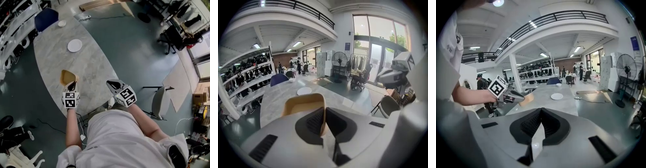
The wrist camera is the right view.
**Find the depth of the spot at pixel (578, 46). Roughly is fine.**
223 centimetres

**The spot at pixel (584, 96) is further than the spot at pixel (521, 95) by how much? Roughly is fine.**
115 centimetres

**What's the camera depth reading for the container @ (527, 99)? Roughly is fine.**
29 centimetres

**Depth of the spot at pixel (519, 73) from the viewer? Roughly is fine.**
256 centimetres

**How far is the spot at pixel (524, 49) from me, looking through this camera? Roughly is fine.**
273 centimetres

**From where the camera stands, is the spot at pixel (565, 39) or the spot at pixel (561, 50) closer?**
the spot at pixel (565, 39)

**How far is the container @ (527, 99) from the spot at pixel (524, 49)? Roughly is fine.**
347 centimetres

